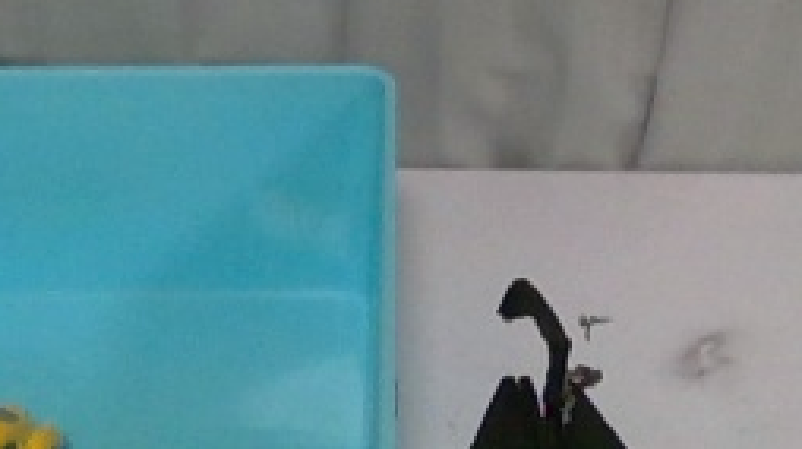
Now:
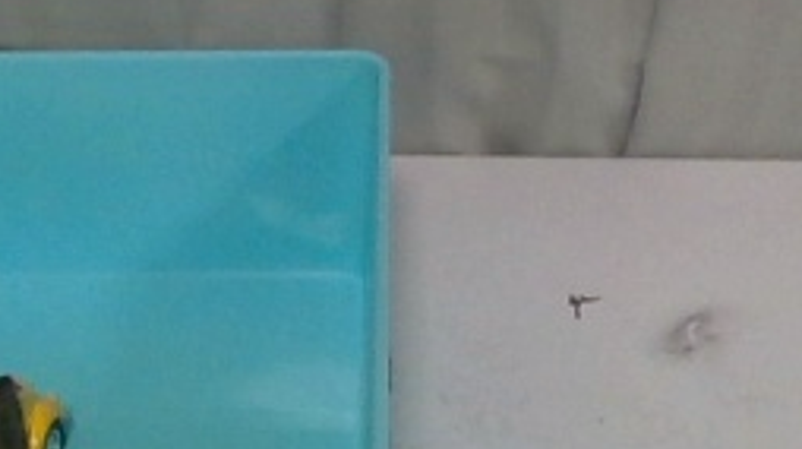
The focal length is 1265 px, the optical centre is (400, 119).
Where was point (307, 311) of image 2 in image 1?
[311, 332]
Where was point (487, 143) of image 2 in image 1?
[495, 156]
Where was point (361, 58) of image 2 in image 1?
[366, 73]
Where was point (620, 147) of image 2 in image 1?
[631, 159]
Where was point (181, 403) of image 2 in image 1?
[181, 428]
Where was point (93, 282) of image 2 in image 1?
[91, 302]
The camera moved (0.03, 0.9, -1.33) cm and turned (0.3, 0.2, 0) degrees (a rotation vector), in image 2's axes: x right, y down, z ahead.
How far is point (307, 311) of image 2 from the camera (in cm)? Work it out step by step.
Match in image 1: (311, 332)
Lens distortion: small
Without the rotation = (311, 332) rotated by (-0.3, -0.2, 0) degrees = (306, 339)
Disparity in y = 339 - 311 = 28 px
Pixels from centre = 339 - 119 = 220 px
Depth = (focal length × move down - pixels from centre × move ahead) / disparity = (1265 × 0.9 - 220 × (-1.33)) / 28 = (1138.5 - (-292.6)) / 28 = 1431.1 / 28 = 51.1 cm
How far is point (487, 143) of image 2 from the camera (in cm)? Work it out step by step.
Match in image 1: (495, 156)
Lens distortion: small
Without the rotation = (495, 156) rotated by (-0.3, -0.2, 0) degrees = (491, 163)
Disparity in y = 163 - 143 = 20 px
Pixels from centre = 163 - 119 = 44 px
Depth = (focal length × move down - pixels from centre × move ahead) / disparity = (1265 × 0.9 - 44 × (-1.33)) / 20 = (1138.5 - (-58.52)) / 20 = 1197.02 / 20 = 59.9 cm
